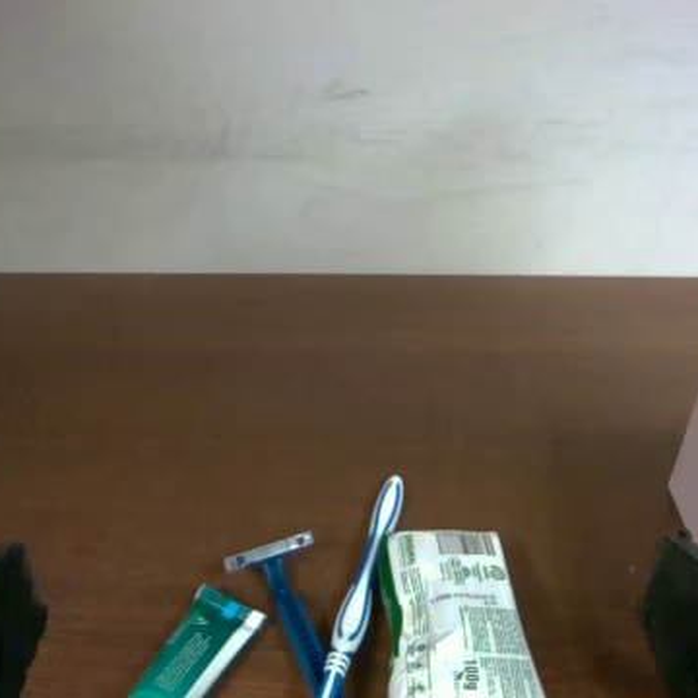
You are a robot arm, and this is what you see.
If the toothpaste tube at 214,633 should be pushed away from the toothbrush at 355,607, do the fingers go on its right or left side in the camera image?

right

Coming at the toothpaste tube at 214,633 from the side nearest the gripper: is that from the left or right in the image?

right

